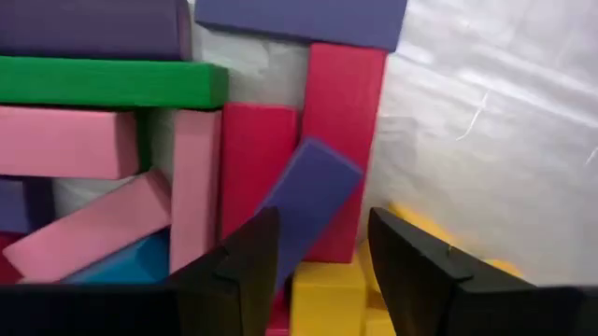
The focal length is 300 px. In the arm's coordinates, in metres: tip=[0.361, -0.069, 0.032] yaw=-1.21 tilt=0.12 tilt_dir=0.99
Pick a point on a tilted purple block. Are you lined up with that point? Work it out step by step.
Tilted purple block: at (308, 200)
Where the gripper would land: (327, 209)
Gap right in the picture ≈ -0.007 m
Gap up in the picture ≈ 0.004 m
Picture right, in the arm's axes = (cos(yaw), sin(yaw)) = (cos(-1.21), sin(-1.21)) = (0.353, -0.936)
Picture up, in the arm's axes = (-sin(yaw), cos(yaw)) = (0.936, 0.353)
Move = gap right × picture right + gap up × picture up = -0.007 × (0.353, -0.936) + 0.004 × (0.936, 0.353) = (0.001, 0.008) m
Goal = tip + move = (0.361, -0.069) + (0.001, 0.008) = (0.362, -0.061) m
Length of the move = √(0.001² + 0.008²) = 0.008 m
Lined up (within 0.02 m)? 0.008 < 0.02, so yes
